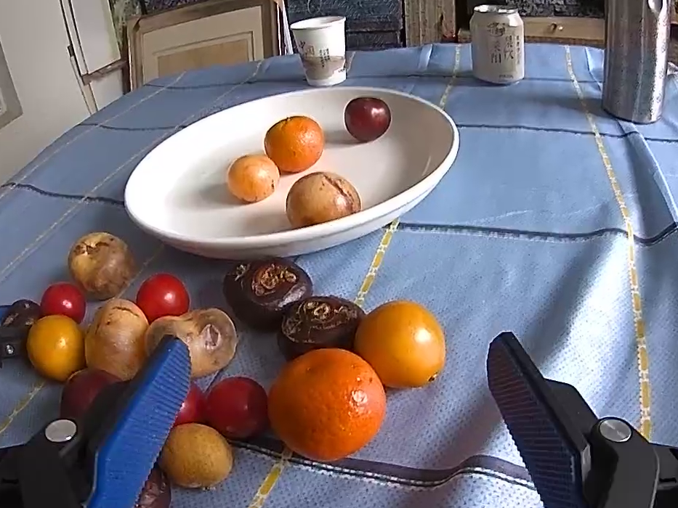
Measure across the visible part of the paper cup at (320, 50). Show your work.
Actual span ≈ 5.9 cm
Opposite edges: (299, 51), (345, 50)
Span in the image = √((345 - 299)² + (51 - 50)²) = 46 px
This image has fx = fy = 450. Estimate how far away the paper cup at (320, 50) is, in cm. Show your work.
Distance = focal length · actual span / span in the image = 450 · 5.9 / 46 = 57.7 cm
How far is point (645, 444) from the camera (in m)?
0.062
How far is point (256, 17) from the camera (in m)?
1.327
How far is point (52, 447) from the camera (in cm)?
6.4
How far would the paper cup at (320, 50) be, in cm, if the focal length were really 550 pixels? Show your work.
Distance = focal length · actual span / span in the image = 550 · 5.9 / 46 = 70.5 cm
